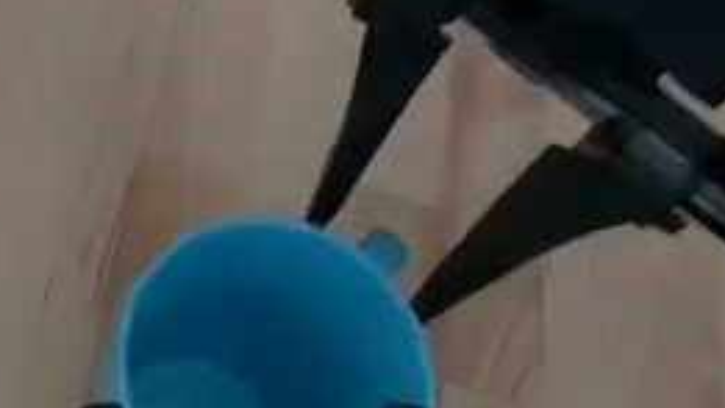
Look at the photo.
1. Need depth of the spot at (701, 51) from the camera. A rough figure will do.
About 8 in
2. Quick one: depth of the spot at (693, 117)? A rough figure will do.
About 11 in
3. Depth difference? the spot at (79, 15) vs. the spot at (368, 1). A rough figure will do.
About 5 in
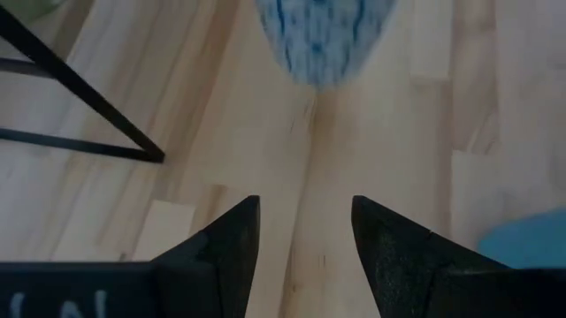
4. Need depth of the spot at (145, 240) from the camera. A rough figure will do.
About 10 in
5. Quick one: depth of the spot at (297, 170)? A rough figure will do.
About 11 in
6. Depth difference? the spot at (157, 235) vs. the spot at (416, 259). A rough figure will do.
About 8 in
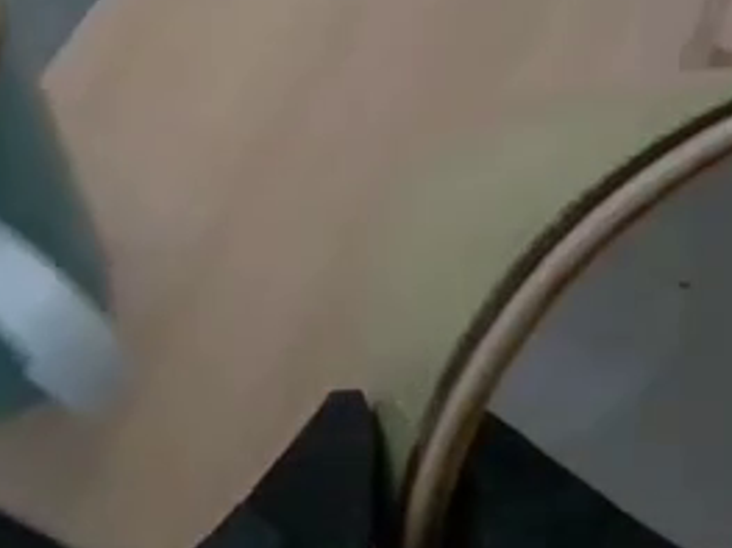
7. Need depth of the spot at (301, 310) from the camera. A rough figure will do.
About 10 in
8. Quick one: depth of the spot at (268, 187)? A rough figure will do.
About 11 in
